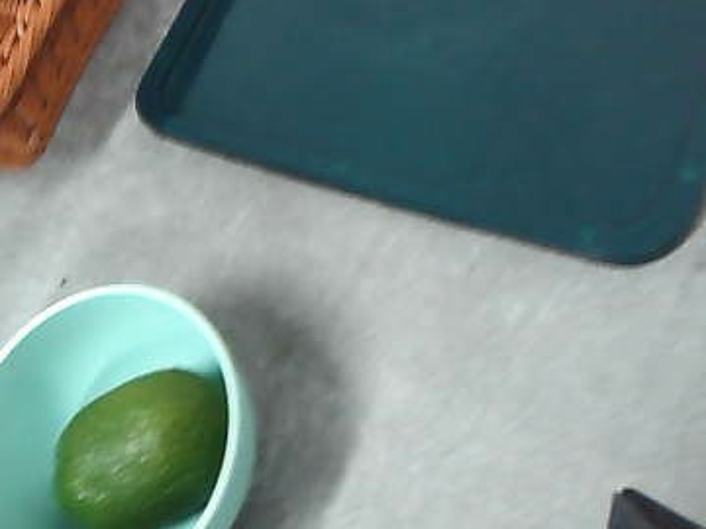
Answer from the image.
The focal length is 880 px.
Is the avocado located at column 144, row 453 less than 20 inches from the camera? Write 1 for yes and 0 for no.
1

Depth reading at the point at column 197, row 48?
17.6 inches

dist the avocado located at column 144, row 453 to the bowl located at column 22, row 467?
2.4 inches

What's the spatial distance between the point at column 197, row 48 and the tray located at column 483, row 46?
5.8 inches

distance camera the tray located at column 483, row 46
15.3 inches

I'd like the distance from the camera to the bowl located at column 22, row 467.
13.4 inches

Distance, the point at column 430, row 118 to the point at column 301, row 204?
2.6 inches

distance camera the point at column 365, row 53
16.1 inches

